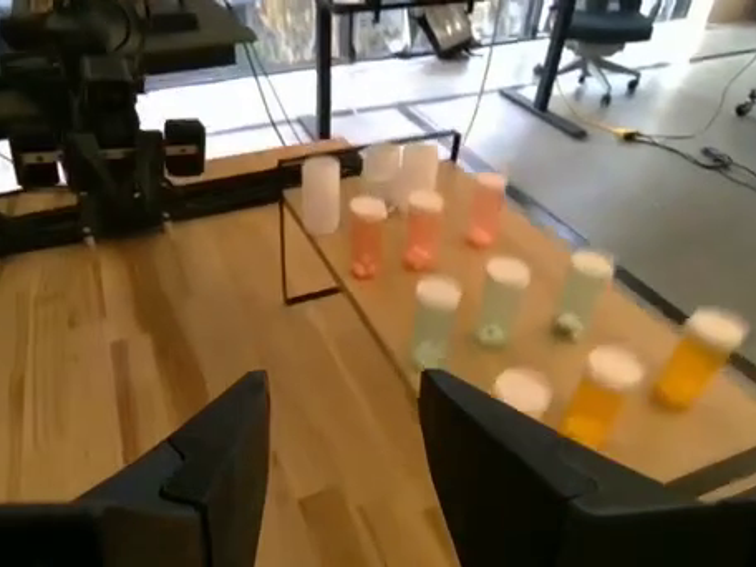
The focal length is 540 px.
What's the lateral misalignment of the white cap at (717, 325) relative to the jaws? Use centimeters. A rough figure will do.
23 cm right
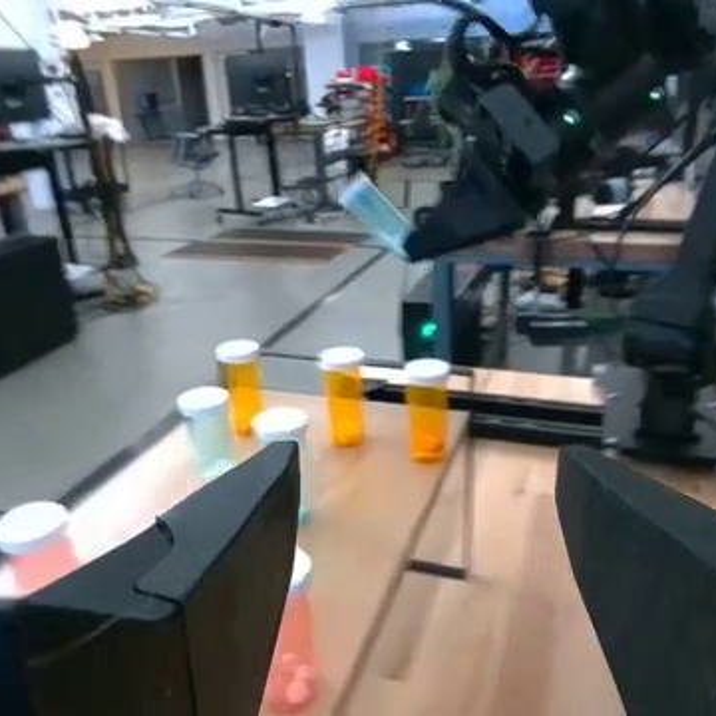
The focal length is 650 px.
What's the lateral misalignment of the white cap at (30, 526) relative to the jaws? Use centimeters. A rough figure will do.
15 cm left
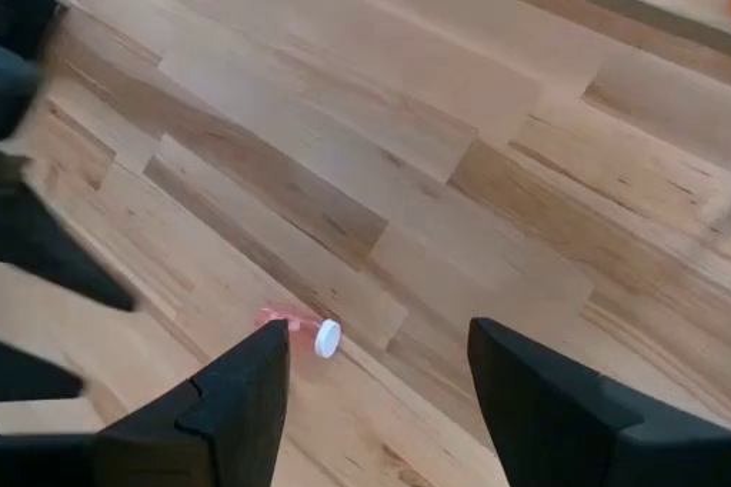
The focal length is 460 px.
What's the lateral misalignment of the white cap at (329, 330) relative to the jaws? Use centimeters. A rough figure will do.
2 cm left
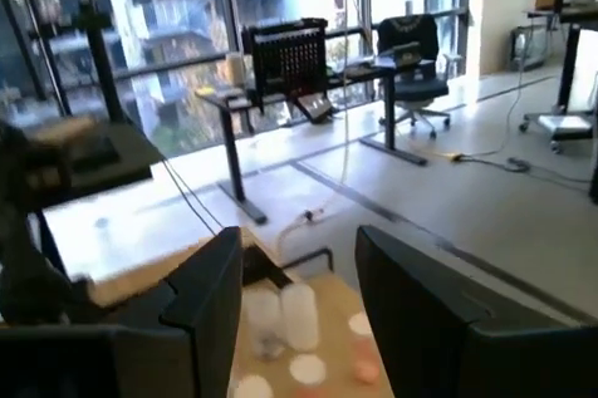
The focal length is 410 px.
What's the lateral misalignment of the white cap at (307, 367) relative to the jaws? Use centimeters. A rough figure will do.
2 cm right
